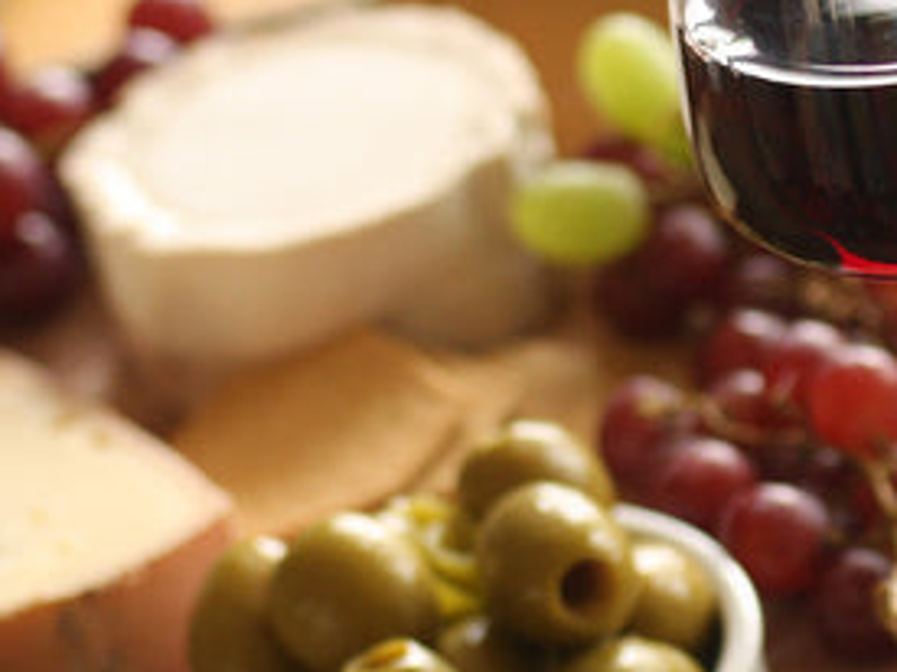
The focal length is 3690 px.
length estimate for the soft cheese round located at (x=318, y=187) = 82 millimetres
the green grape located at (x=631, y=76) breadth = 17 millimetres
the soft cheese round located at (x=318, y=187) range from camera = 648 millimetres
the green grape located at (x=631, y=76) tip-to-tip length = 25 millimetres
